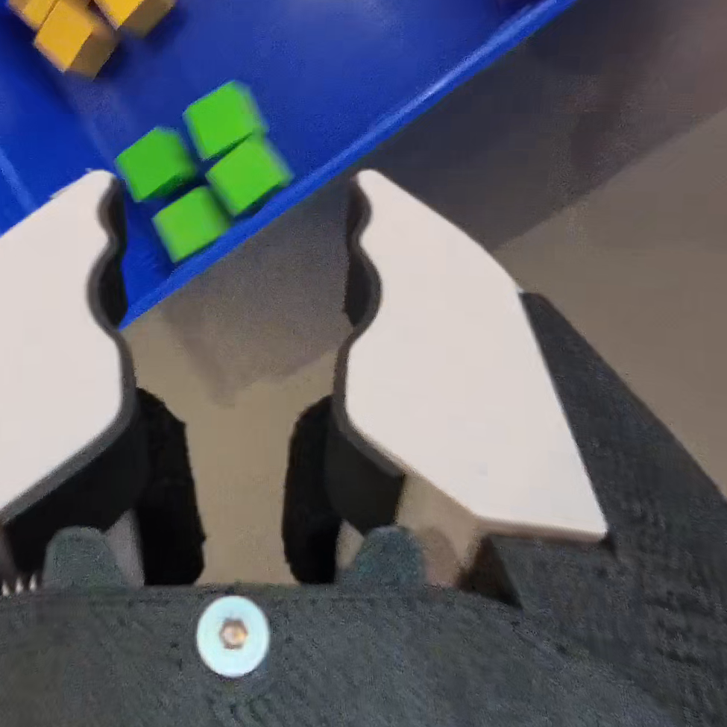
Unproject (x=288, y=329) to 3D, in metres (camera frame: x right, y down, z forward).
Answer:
(-0.038, -0.019, 0.303)

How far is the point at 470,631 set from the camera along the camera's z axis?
0.059m

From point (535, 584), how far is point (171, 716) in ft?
0.114

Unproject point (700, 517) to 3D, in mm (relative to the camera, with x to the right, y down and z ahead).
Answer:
(33, 14, 75)

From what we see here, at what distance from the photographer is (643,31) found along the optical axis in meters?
0.243

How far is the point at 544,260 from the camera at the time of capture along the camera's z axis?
276 mm

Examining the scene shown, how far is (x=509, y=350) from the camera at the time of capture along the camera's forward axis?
89 millimetres

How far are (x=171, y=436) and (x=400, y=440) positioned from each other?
279mm

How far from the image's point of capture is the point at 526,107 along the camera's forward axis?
0.257 metres

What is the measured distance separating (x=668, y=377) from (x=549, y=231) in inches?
2.93

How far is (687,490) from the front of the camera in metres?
0.078

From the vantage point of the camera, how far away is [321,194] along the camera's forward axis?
0.920 feet

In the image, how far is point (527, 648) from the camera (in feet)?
0.193

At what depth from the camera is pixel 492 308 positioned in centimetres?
9.5

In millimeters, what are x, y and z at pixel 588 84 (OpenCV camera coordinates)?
(92, -116, 251)
